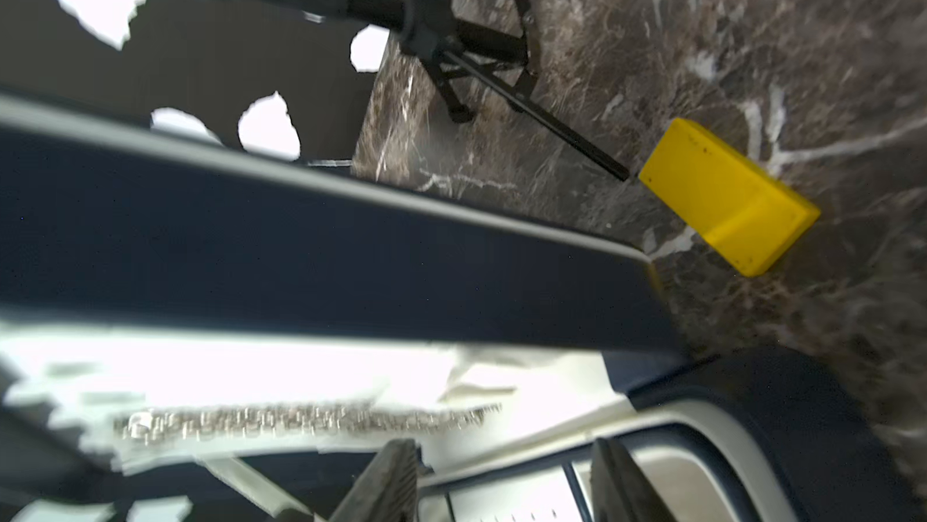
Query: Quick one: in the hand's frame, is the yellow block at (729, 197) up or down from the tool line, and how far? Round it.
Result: For the arm to point straight at the yellow block at (729, 197), its up/down shift in the gripper's own frame is 3 centimeters up.
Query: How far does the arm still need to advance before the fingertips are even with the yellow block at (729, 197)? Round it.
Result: The gripper's remaining advance to be level with the yellow block at (729, 197) is 7 centimeters.
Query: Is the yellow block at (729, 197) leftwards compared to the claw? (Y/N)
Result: N
